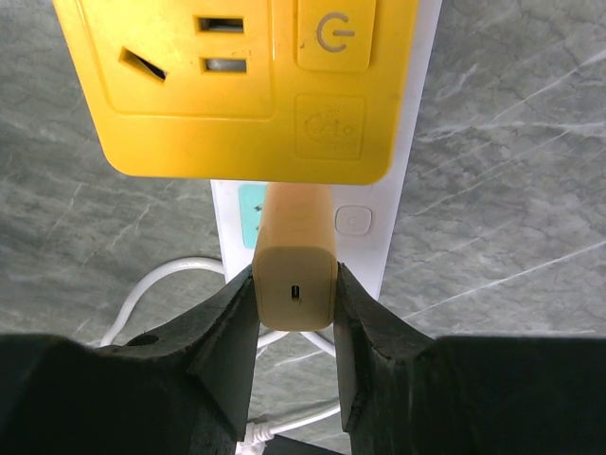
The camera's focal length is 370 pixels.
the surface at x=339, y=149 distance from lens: 7.3 cm
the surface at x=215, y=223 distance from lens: 20.0 cm
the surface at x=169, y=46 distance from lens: 6.2 cm
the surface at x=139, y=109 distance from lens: 6.8 cm
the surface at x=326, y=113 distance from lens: 6.8 cm
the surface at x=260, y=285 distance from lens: 12.6 cm
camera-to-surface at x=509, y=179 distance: 18.0 cm
